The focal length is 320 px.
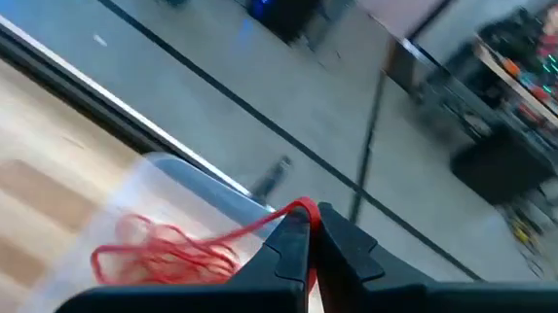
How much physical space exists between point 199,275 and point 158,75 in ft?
5.147

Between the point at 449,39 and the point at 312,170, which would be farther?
the point at 449,39

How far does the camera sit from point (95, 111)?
0.297 metres

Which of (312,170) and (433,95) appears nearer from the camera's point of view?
(312,170)

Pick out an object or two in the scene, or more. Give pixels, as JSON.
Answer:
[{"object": "red rubber band", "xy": [312, 213]}]

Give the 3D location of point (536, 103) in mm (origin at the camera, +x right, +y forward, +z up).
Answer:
(2107, 2537, 435)

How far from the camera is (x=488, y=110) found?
112.90 inches

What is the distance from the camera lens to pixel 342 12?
2758mm

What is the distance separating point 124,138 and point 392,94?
3291 mm

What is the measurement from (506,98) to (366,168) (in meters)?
1.690

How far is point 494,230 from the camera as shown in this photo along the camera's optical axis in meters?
2.663

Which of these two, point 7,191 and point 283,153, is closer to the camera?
point 7,191

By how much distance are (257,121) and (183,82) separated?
1.494 ft

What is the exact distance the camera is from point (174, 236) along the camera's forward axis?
0.279 m

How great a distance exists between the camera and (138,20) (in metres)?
1.822

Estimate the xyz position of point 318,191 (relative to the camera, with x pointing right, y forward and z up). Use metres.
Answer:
(0.223, 1.756, -0.198)

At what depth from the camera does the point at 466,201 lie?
270.9cm

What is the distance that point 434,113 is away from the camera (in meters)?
3.220
